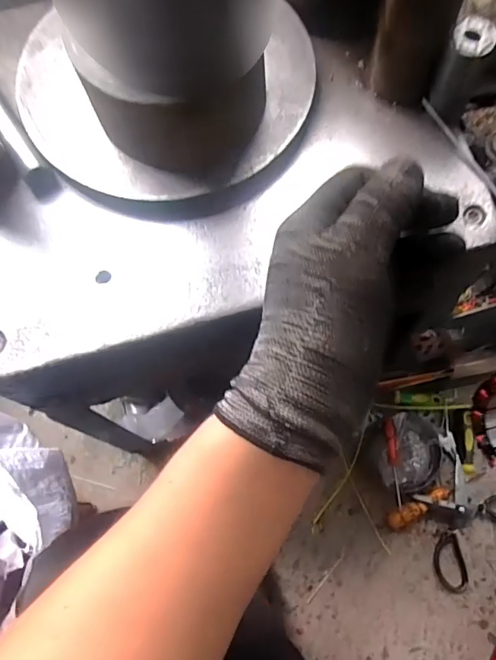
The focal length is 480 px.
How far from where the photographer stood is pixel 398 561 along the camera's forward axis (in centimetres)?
71.0

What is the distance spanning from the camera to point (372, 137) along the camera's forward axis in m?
0.456

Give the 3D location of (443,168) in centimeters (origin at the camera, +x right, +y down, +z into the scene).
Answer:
(17.8, -14.5, 44.4)

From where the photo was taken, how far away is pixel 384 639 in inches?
26.39

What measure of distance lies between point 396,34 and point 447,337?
1.103 feet

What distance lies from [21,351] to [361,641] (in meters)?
0.630

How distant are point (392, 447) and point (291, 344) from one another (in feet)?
1.874

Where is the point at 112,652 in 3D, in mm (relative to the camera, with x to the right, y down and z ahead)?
(-59, 141, 202)

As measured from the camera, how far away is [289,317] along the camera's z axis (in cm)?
20.8

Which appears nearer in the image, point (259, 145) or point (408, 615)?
point (259, 145)

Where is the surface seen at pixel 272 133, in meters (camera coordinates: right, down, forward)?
(0.023, -0.168, 0.441)

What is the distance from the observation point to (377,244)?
20.6 centimetres

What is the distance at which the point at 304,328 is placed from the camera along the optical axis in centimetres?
20.2

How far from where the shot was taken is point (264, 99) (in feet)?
1.474

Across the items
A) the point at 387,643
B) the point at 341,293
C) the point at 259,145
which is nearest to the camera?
the point at 341,293

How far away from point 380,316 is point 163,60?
0.860 feet

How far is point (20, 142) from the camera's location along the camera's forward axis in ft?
1.507

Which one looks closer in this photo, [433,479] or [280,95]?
[280,95]

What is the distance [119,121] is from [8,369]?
222mm

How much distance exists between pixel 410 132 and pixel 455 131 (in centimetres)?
4.0

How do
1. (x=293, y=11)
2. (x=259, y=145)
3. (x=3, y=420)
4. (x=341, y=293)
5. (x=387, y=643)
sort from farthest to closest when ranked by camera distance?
(x=387, y=643)
(x=3, y=420)
(x=293, y=11)
(x=259, y=145)
(x=341, y=293)

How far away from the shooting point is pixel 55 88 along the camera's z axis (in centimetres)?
47.9

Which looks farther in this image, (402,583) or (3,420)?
(402,583)
